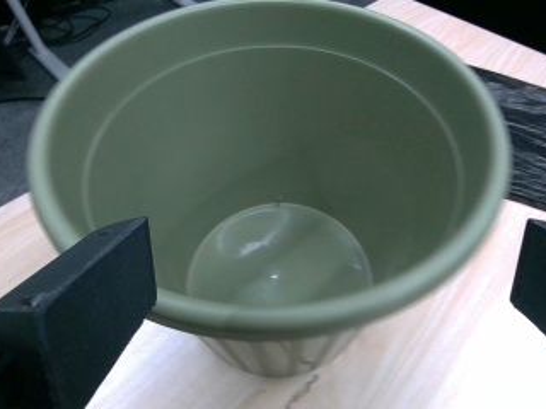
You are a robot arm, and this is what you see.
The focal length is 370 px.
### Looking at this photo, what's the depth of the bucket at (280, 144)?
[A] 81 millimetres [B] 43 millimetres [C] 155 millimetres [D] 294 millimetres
[D] 294 millimetres

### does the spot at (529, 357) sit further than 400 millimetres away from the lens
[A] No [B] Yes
[A] No

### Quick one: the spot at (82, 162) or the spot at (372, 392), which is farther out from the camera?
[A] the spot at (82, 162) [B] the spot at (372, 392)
[B] the spot at (372, 392)

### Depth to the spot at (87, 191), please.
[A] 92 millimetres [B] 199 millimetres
[B] 199 millimetres

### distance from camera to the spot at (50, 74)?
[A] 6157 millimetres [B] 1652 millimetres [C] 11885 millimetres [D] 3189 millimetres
[B] 1652 millimetres

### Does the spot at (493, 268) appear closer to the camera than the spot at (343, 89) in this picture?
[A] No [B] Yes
[A] No

